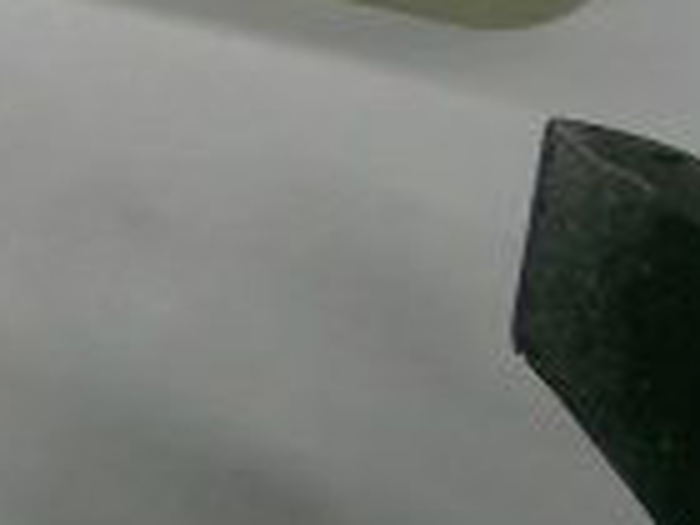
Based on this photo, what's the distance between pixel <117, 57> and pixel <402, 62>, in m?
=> Straight line: 0.043 meters.
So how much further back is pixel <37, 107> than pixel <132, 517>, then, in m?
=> Just about 0.024 meters.
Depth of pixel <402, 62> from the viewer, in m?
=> About 0.168 meters from the camera.
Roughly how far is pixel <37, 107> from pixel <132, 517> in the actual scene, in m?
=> Around 0.061 meters.
